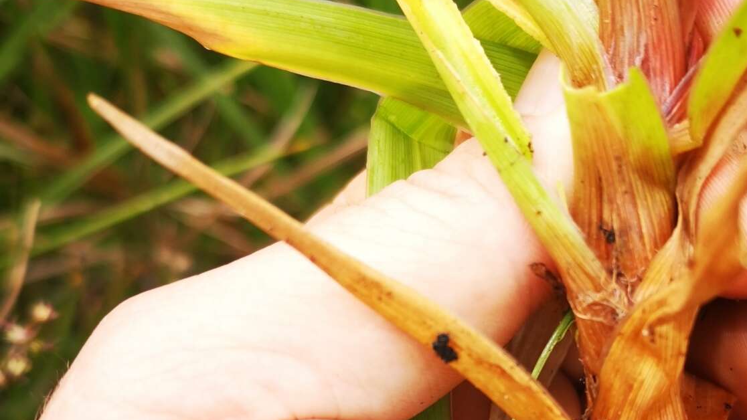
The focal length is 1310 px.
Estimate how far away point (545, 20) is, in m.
0.134
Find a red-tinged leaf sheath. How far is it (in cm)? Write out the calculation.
Pixel: (620, 196)
Edge pixels: (595, 371), (634, 70)
Span in the image = √((634 − 595)² + (371 − 70)²) = 304 px
Real span ≈ 3.0 cm
Depth = focal length × real span ÷ span in the image = 1310 × 3.0 ÷ 304 = 12.9 cm
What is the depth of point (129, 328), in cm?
13.8
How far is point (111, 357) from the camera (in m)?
0.137
